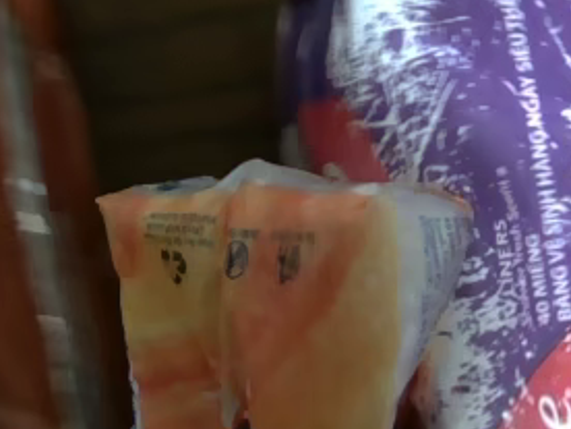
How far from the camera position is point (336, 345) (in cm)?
7.1

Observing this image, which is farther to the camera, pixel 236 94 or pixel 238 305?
pixel 236 94

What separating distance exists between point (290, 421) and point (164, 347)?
3.0cm

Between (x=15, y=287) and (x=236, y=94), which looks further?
(x=236, y=94)

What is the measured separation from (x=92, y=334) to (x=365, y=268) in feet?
0.18

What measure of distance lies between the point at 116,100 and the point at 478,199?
81 mm

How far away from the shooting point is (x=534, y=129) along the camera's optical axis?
0.09 m

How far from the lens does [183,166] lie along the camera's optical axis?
13.9cm

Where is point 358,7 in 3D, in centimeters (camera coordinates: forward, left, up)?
(8.9, -1.0, 2.8)

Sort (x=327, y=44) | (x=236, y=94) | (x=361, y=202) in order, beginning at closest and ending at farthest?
(x=361, y=202) → (x=327, y=44) → (x=236, y=94)

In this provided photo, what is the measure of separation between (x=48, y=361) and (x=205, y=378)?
26 millimetres

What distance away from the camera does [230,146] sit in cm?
14.1

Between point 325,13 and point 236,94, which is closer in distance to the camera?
point 325,13

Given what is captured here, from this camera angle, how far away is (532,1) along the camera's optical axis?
91 millimetres

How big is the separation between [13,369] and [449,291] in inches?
2.58

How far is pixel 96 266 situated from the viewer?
113 millimetres

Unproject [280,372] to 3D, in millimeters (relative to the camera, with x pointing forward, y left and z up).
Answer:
(73, 1, -17)

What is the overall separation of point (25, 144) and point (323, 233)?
55 mm

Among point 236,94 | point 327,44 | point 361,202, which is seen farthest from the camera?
point 236,94

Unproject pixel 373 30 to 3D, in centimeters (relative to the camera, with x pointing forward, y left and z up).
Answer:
(8.9, -1.2, 2.4)

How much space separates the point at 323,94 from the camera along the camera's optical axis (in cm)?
9.2

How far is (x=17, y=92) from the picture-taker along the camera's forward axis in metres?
0.10

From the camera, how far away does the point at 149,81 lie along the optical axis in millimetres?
139
